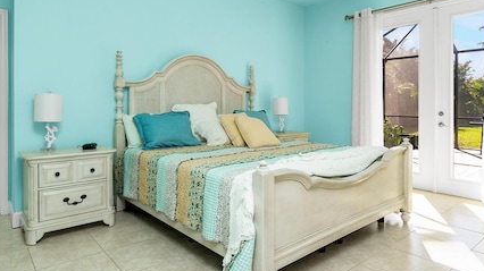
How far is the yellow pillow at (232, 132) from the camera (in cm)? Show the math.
Edges: (225, 114), (237, 147)
Real size ~ 38.0 cm
Size in the image = sqrt((237 - 225)**2 + (147 - 114)**2) = 35 px
Focal length ~ 330 px
Distance = focal length * real size / size in the image = 330 * 38.0 / 35 = 358.3 cm
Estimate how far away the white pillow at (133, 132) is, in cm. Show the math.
Edges: (127, 114), (135, 147)
Real size ~ 34.8 cm
Size in the image = sqrt((135 - 127)**2 + (147 - 114)**2) = 34 px
Distance = focal length * real size / size in the image = 330 * 34.8 / 34 = 337.8 cm
